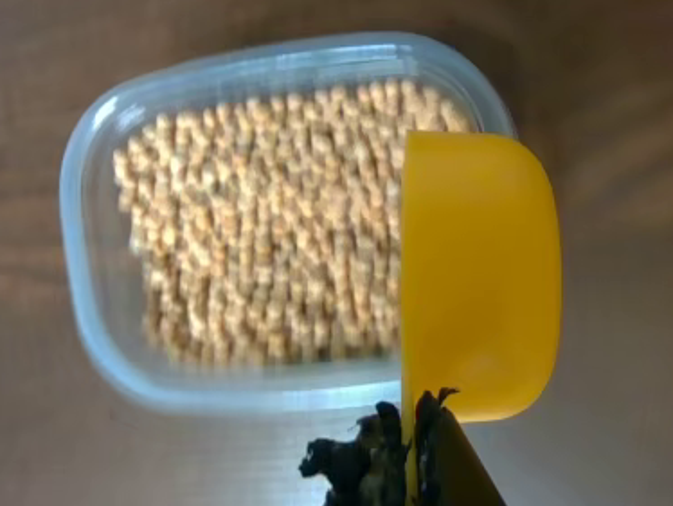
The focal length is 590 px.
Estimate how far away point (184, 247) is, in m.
0.222
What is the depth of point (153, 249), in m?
0.224
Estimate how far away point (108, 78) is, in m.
0.280
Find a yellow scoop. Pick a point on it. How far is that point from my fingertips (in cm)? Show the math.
Where the fingertips would meet: pixel (390, 465), depth ≈ 9.5 cm
Yellow scoop: pixel (479, 215), depth ≈ 11.1 cm
Ahead = object depth - fingertip depth = 11.1 - 9.5 = 1.6 cm
Right of the fingertips ≈ 1.7 cm
Down from the fingertips ≈ -4.2 cm
Total distance = sqrt(ahead^2 + right^2 + down^2) = sqrt(1.6^2 + 1.7^2 + (-4.2)^2) = 4.8 cm
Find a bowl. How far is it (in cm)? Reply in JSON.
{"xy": [351, 58], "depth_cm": 19.1}
